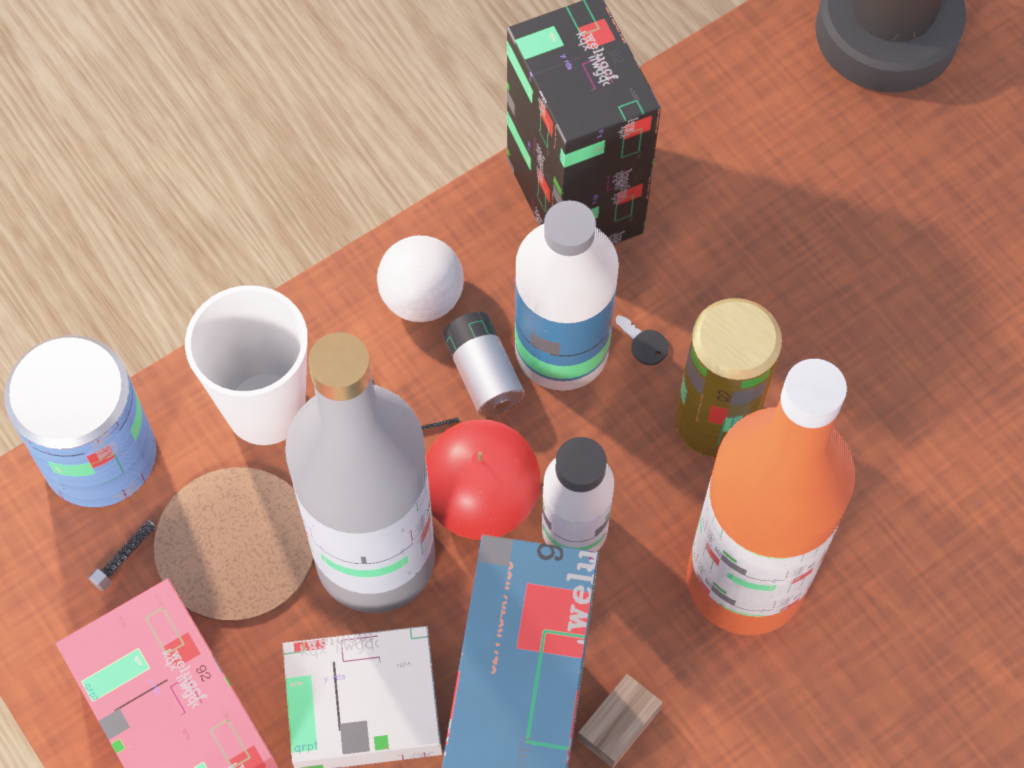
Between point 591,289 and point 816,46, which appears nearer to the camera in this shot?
point 591,289

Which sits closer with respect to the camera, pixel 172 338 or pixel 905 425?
pixel 905 425

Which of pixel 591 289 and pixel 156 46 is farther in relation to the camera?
pixel 156 46

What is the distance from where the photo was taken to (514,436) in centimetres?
122.2

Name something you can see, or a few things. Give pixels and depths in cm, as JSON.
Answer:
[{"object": "block", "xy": [619, 720], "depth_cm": 119.0}, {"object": "battery", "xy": [483, 364], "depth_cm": 126.8}]

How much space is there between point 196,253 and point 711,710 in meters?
1.105

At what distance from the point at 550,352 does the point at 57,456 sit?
1.016ft

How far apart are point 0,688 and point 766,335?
516mm

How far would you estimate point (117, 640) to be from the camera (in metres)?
1.162

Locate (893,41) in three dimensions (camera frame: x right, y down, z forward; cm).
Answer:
(26.4, -23.7, 136.5)

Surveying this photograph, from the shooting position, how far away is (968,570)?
4.095ft

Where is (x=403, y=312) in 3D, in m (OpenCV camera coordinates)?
(-0.071, -0.047, 1.284)

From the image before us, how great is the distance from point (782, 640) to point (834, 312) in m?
0.232

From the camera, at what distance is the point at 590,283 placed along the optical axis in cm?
117.8

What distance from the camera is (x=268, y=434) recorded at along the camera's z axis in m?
1.260

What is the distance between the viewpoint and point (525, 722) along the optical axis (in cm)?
98.8

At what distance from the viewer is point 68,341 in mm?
1189

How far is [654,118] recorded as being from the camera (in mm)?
1204
